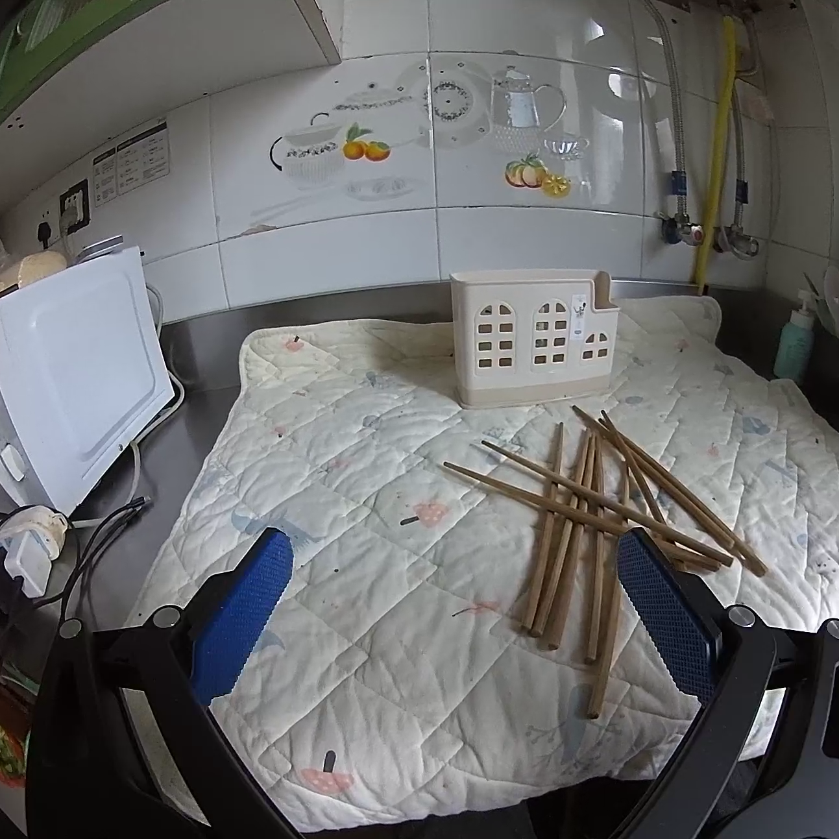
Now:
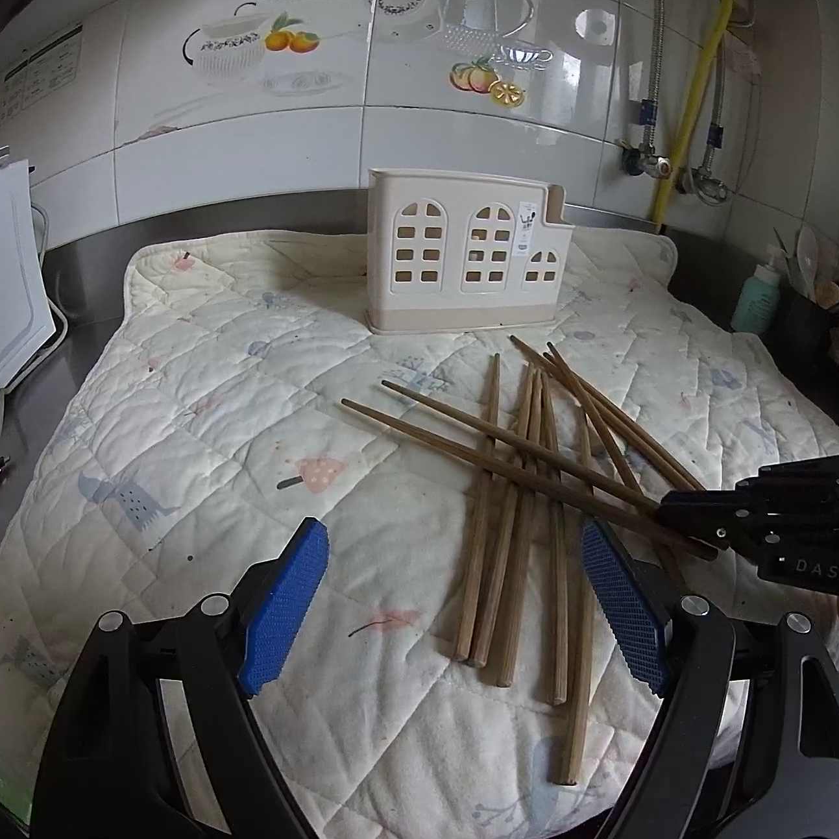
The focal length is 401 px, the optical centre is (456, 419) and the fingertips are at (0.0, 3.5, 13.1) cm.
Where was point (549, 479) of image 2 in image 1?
[595, 514]
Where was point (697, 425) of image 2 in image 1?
[722, 469]
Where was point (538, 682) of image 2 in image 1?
[577, 647]
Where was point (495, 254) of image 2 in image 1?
[556, 340]
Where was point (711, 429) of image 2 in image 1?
[735, 471]
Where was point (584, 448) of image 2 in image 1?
[625, 492]
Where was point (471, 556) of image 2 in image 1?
[537, 567]
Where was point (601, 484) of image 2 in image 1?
[634, 517]
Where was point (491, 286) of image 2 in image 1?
[555, 366]
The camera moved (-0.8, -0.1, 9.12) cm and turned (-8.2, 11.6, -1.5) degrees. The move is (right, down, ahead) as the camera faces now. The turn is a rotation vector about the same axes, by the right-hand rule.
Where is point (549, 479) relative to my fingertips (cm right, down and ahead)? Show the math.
Same point in image 1: (595, 514)
Lens distortion: too large to triangulate
Estimated depth ≈ 20.6 cm
Right of the camera ≈ 4.9 cm
Down from the camera ≈ 3.2 cm
Offset = (right, down, depth) - fingertips = (4.9, 3.2, 20.6) - (0.0, 3.5, 13.1) = (4.9, -0.3, 7.5) cm
Between the fingers? no
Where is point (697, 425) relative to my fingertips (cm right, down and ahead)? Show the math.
Same point in image 1: (722, 469)
Lens distortion: too large to triangulate
Estimated depth ≈ 27.9 cm
Right of the camera ≈ 19.3 cm
Down from the camera ≈ 0.6 cm
Offset = (right, down, depth) - fingertips = (19.3, 0.6, 27.9) - (0.0, 3.5, 13.1) = (19.3, -2.9, 14.8) cm
Between the fingers? no
